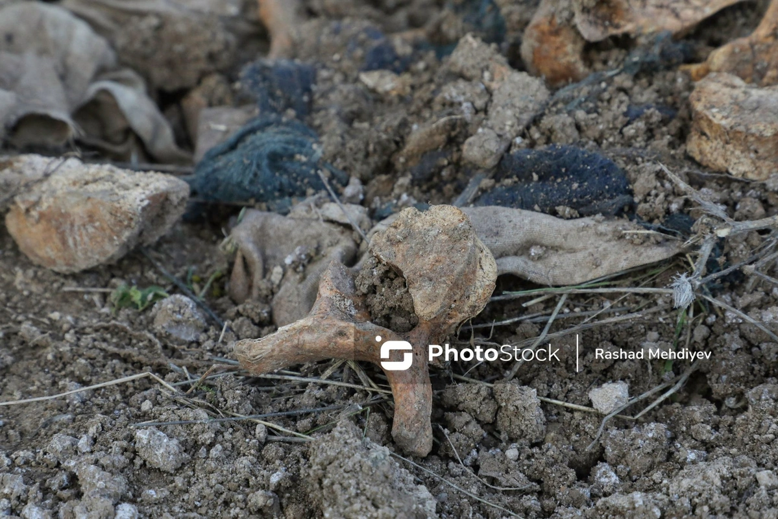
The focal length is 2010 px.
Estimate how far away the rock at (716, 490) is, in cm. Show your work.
Edge pixels: (668, 484), (754, 481)
Physical size: about 2.2 cm
Apparent size = sqrt((754 - 668)^2 + (484 - 481)^2) = 86 px
Distance = focal length * physical size / apparent size = 2010 * 2.2 / 86 = 51.4 cm
